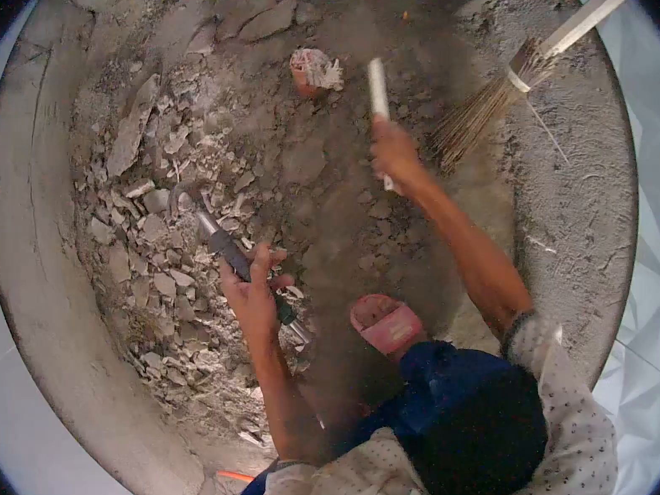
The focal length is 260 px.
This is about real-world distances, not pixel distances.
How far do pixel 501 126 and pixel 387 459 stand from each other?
62.1 centimetres

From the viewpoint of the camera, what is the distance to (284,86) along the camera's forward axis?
1.322 ft

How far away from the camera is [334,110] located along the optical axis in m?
0.419

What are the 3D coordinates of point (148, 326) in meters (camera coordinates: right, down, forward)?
(-0.431, 0.185, 0.479)

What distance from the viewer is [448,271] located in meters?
0.485

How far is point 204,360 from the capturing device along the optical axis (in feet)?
1.609

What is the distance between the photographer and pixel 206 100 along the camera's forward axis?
39.8 cm

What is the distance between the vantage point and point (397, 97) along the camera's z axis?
410mm

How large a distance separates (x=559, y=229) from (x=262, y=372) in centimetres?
54.4

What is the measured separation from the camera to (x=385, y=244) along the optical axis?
1.526ft

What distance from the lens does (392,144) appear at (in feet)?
1.159

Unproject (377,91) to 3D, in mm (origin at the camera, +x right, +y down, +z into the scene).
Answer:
(76, -253, 360)

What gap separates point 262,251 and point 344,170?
21.3 centimetres

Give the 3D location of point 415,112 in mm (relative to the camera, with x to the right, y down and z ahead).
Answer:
(159, -254, 420)

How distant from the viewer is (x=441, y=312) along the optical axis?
500 mm

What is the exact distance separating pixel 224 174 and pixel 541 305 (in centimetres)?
68.8

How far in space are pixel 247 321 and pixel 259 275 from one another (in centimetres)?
5.9
